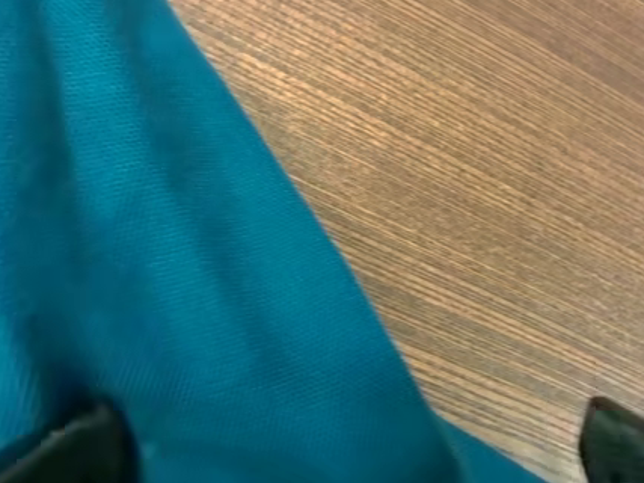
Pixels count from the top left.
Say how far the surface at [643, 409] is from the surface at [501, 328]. 0.054 m
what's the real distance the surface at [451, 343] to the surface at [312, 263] 0.049 m
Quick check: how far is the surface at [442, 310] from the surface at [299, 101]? 0.078 m
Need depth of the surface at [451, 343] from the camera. 0.138 m
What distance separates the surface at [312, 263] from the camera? 0.121 m
